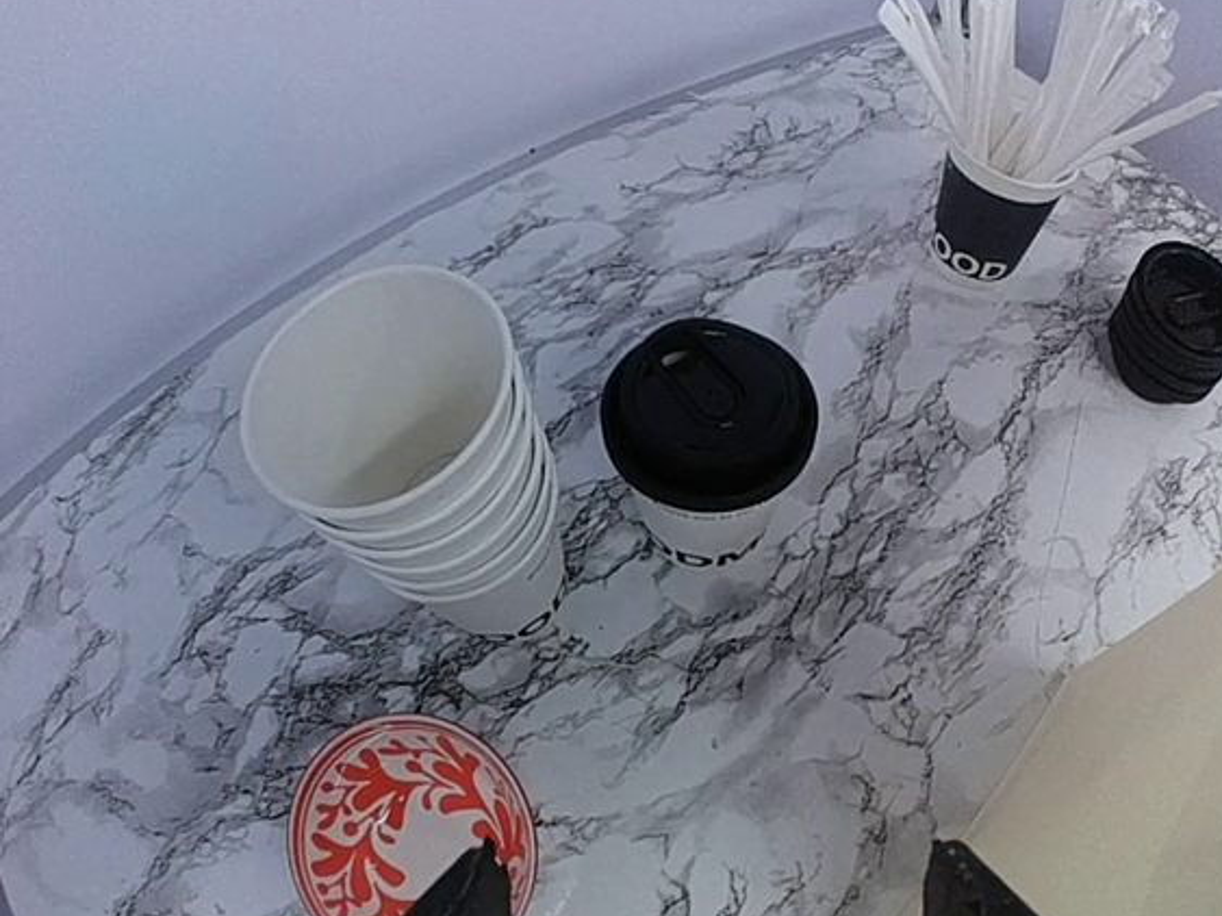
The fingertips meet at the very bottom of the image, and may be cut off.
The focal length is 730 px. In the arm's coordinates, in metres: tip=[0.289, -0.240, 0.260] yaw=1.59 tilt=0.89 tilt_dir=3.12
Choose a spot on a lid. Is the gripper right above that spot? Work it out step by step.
Lid: at (710, 415)
Where the gripper would land: (694, 857)
Gap right in the image ≈ 0.005 m
Gap up in the image ≈ 0.164 m
Image right, in the arm's axes = (cos(yaw), sin(yaw)) = (cos(1.59), sin(1.59)) = (-0.019, 1.000)
Image up, in the arm's axes = (-sin(yaw), cos(yaw)) = (-1.000, -0.019)
Move = gap right * image right + gap up * image up = 0.005 * (-0.019, 1.000) + 0.164 * (-1.000, -0.019) = (-0.164, 0.002) m
Goal = tip + move = (0.289, -0.240) + (-0.164, 0.002) = (0.125, -0.238) m
Distance to move = sqrt((-0.164)^2 + 0.002^2) = 0.164 m
Lined up (within 0.02 m)? 0.164 >= 0.02, so no
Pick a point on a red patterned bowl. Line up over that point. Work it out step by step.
Red patterned bowl: at (406, 793)
Where the gripper would land: (694, 857)
Gap right in the image ≈ -0.138 m
Gap up in the image ≈ 0.024 m
Image right, in the arm's axes = (cos(yaw), sin(yaw)) = (cos(1.59), sin(1.59)) = (-0.019, 1.000)
Image up, in the arm's axes = (-sin(yaw), cos(yaw)) = (-1.000, -0.019)
Move = gap right * image right + gap up * image up = -0.138 * (-0.019, 1.000) + 0.024 * (-1.000, -0.019) = (-0.021, -0.138) m
Goal = tip + move = (0.289, -0.240) + (-0.021, -0.138) = (0.268, -0.378) m
Distance to move = sqrt((-0.021)^2 + (-0.138)^2) = 0.140 m
Lined up before the move (within 0.02 m)? 0.140 >= 0.02, so no
